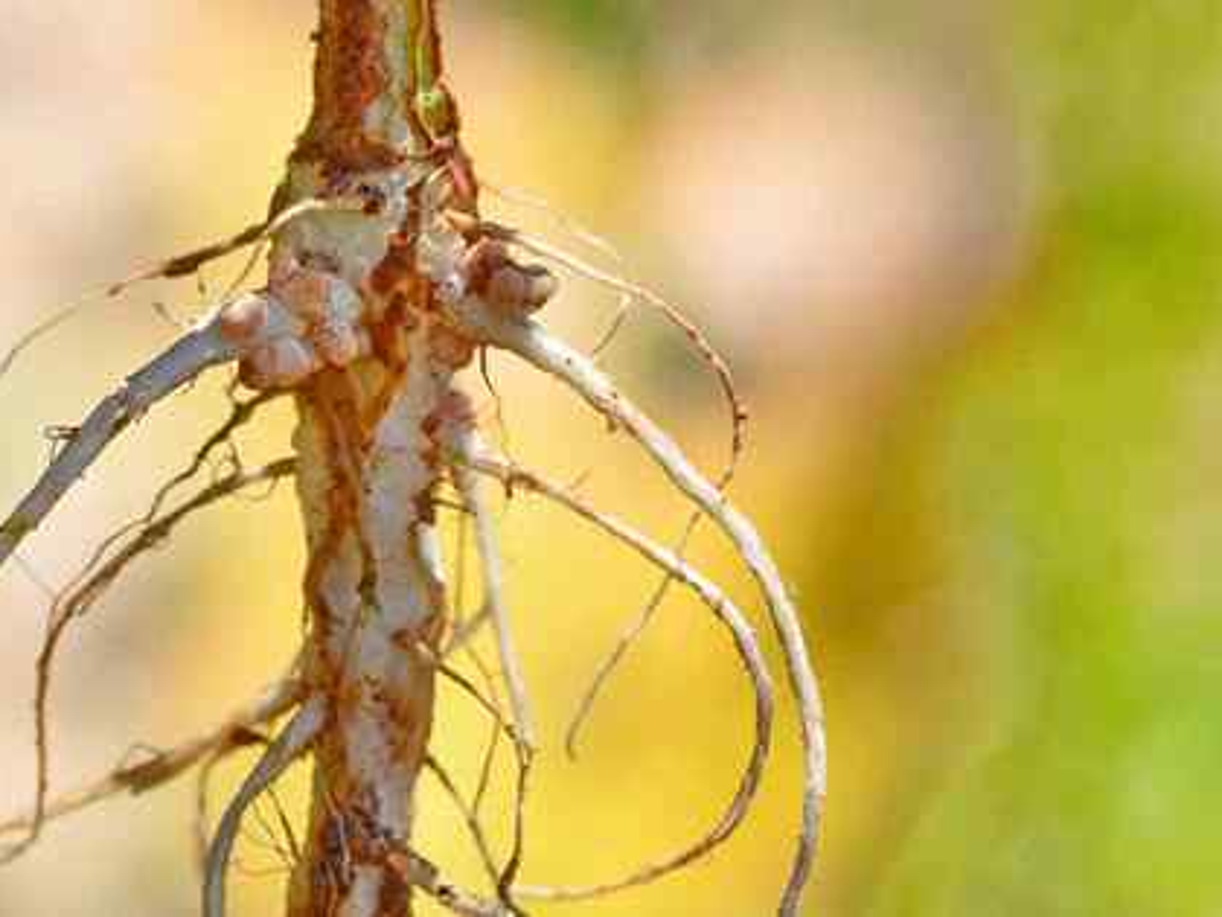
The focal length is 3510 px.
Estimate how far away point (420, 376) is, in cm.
18.6
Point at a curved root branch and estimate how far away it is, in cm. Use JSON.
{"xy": [97, 589], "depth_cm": 19.1}
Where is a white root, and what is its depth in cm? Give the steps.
Location: (493, 580)
Edge pixels: (458, 423), (528, 746)
Apparent span = √((528 − 458)² + (746 − 423)²) = 330 px
Real span ≈ 1.8 cm
Depth = focal length × real span ÷ apparent span = 3510 × 1.8 ÷ 330 = 19.1 cm
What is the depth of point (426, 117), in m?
0.183
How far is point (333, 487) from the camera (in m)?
0.188
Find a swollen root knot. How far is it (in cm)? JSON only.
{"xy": [298, 327], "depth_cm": 18.1}
